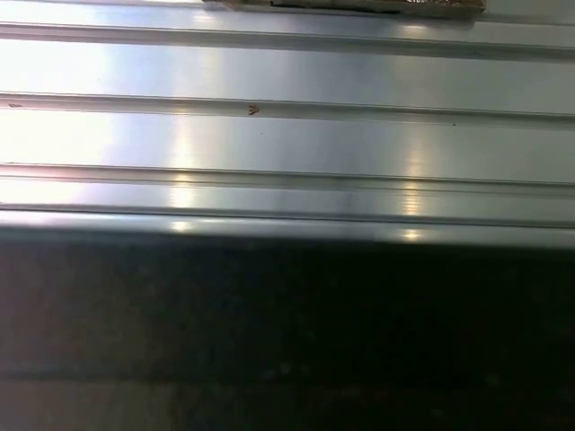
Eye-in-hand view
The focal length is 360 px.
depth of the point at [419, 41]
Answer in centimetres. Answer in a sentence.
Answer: In camera coordinates, the point at [419, 41] has a depth of 20.2 cm.
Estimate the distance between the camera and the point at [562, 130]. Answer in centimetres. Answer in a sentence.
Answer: The point at [562, 130] appears at a camera distance of 20.4 cm.
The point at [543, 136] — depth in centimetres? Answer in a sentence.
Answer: The point at [543, 136] has a depth from the camera of 20.3 cm.
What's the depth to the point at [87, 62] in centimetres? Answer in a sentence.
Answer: Relative to the camera, the point at [87, 62] sits at a depth of 20.0 cm.
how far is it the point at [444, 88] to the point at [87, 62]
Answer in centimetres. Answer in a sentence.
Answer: distance from the point at [444, 88] to the point at [87, 62] is roughly 20.3 cm
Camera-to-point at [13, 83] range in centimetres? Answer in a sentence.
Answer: The distance between the lens and the point at [13, 83] is 19.8 cm.
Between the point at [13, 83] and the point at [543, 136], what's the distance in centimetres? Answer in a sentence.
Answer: The point at [543, 136] lies at a distance from the point at [13, 83] of about 30.3 cm.
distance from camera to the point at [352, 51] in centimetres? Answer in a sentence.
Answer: In this image, the depth of the point at [352, 51] is roughly 20.3 cm.
